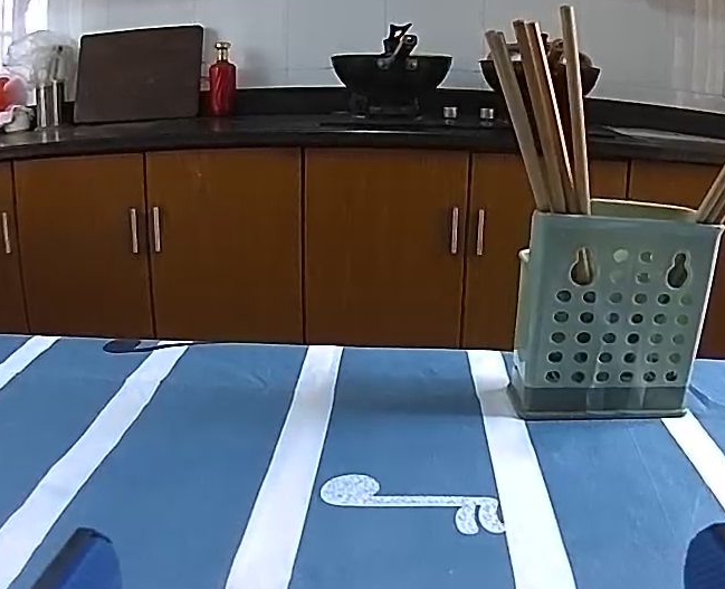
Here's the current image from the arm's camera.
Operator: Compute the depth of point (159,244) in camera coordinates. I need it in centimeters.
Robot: Approximately 158.5 cm.
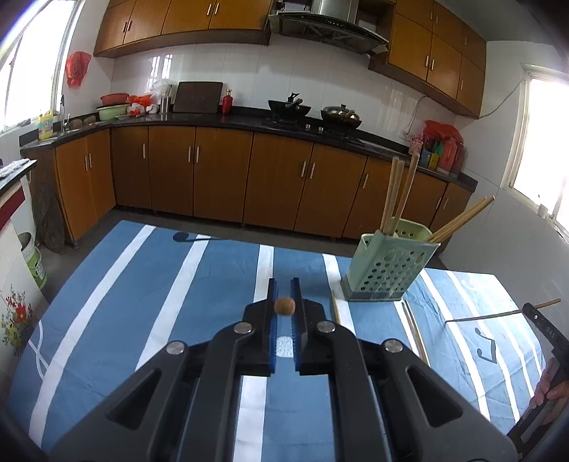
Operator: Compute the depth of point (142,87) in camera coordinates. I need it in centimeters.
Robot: Approximately 140.2 cm.
